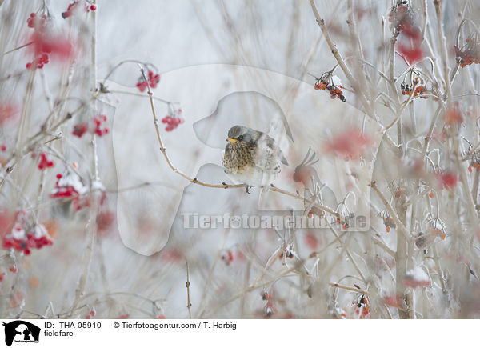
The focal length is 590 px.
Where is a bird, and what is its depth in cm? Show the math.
Location: (252, 157)
Edge pixels: (228, 134), (274, 178)
Size in pixels = sqrt((274 - 228)^2 + (178 - 134)^2) = 64 px
Actual size: about 11.5 cm
Depth = focal length * actual size / size in pixels = 590 * 11.5 / 64 = 106.0 cm
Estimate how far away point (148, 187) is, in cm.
107.3
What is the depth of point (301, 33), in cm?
106.6
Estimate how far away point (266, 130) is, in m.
1.07
